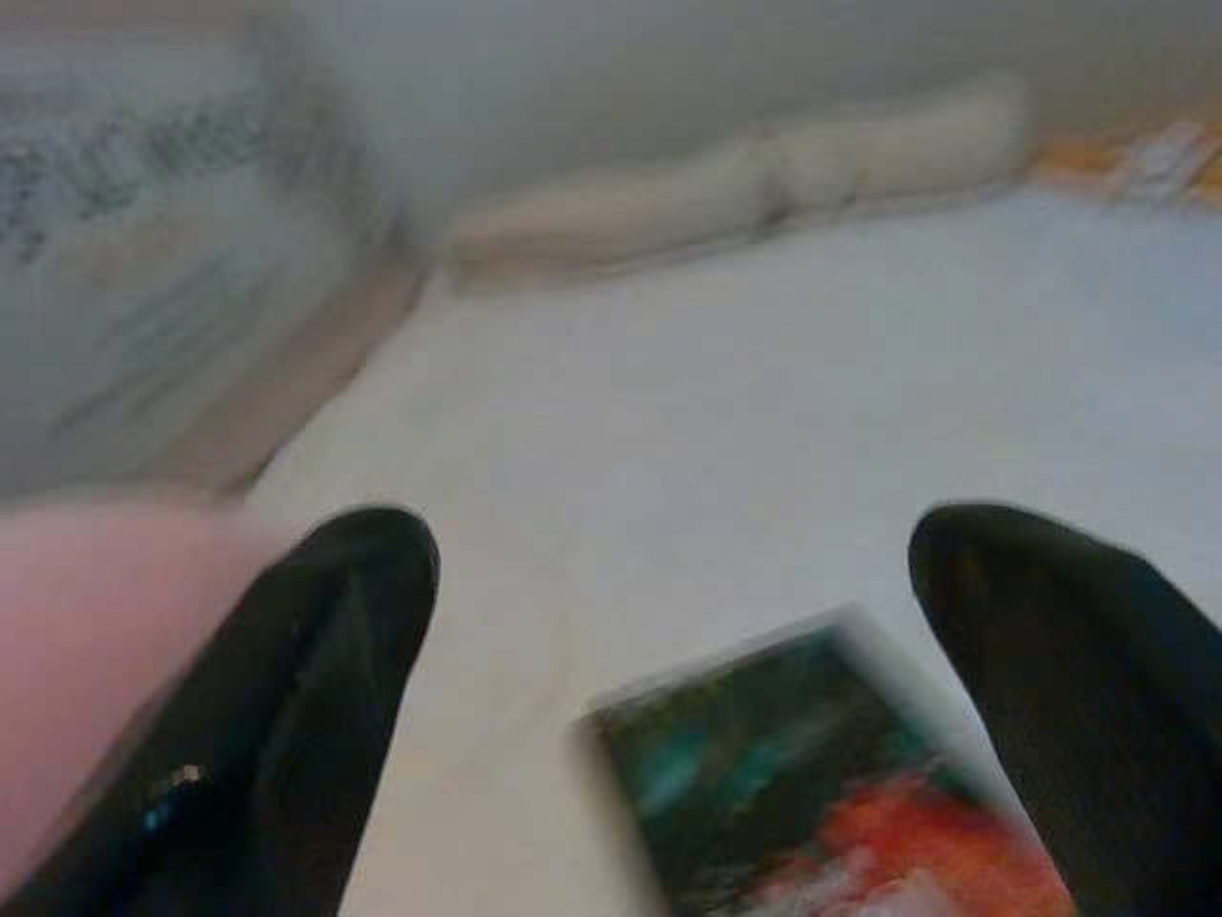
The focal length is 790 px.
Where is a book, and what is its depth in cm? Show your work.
Pixel: (787, 788)
Edge pixels: (651, 873), (962, 760)
Apparent span = √((962 − 651)² + (873 − 760)²) = 331 px
Physical span ≈ 13.7 cm
Distance from the camera = focal length × physical span / apparent span = 790 × 13.7 / 331 = 32.7 cm
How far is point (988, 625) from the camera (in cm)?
8.7
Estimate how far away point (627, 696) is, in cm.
40.3
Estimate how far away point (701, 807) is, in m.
0.330
